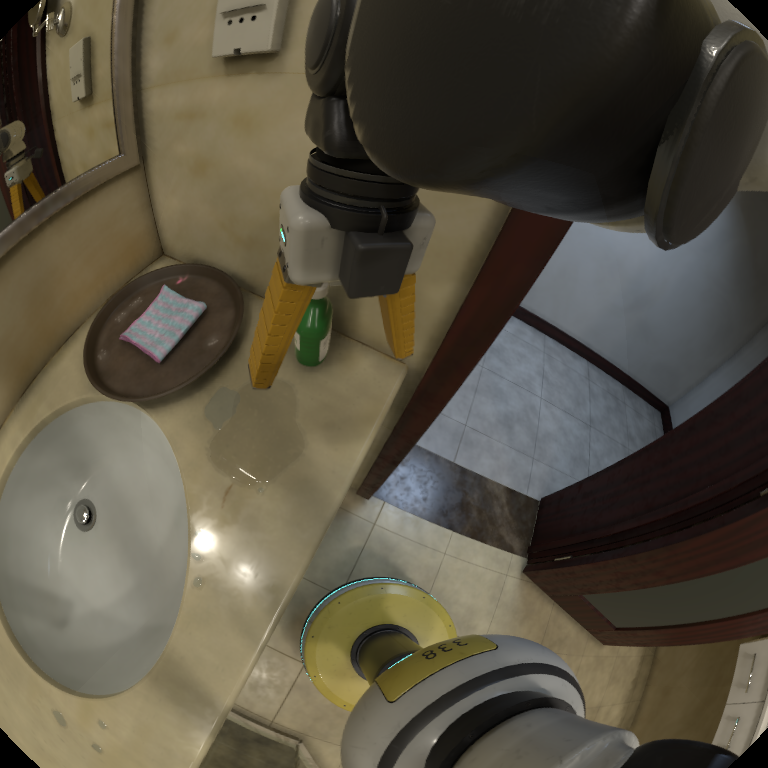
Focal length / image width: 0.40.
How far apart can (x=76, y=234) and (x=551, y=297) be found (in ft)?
7.17

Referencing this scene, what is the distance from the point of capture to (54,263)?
27.9 centimetres

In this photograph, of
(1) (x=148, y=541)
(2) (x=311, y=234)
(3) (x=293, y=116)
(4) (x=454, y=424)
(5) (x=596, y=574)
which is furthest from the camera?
(4) (x=454, y=424)

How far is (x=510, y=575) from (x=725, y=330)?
212.8cm

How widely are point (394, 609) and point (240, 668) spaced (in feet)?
2.01

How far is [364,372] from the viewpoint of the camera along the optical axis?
1.551 feet

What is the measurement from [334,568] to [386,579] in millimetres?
254

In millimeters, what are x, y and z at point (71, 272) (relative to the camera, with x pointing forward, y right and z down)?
(324, -555, -198)

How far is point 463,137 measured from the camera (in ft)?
0.10

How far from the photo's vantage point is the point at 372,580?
0.80 metres

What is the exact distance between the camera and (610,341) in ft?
5.72

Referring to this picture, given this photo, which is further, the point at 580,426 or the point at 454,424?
the point at 580,426

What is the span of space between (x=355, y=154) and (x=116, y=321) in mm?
568

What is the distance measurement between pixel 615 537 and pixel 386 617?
2.434ft

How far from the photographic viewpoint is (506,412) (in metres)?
1.51

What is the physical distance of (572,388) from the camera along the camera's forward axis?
68.22 inches

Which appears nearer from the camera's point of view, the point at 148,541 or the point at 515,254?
the point at 515,254

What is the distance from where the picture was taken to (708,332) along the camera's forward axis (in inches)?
49.22

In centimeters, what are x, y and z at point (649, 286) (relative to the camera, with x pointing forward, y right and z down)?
(133.6, 161.4, -59.3)

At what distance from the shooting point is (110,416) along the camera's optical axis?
0.39 metres

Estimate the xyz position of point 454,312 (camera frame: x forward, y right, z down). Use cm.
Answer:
(38.5, 9.1, -9.2)

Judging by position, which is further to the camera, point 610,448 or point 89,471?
point 610,448

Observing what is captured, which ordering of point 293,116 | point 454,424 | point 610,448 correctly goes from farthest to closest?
point 610,448
point 454,424
point 293,116
